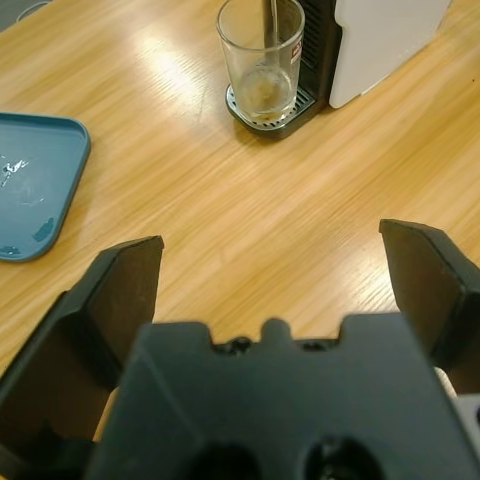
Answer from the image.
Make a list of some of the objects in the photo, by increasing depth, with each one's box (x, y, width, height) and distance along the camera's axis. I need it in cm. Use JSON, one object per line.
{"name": "black white coffee machine", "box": [226, 0, 224, 139], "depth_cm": 26.5}
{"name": "clear drinking glass", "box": [217, 0, 88, 123], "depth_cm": 29.4}

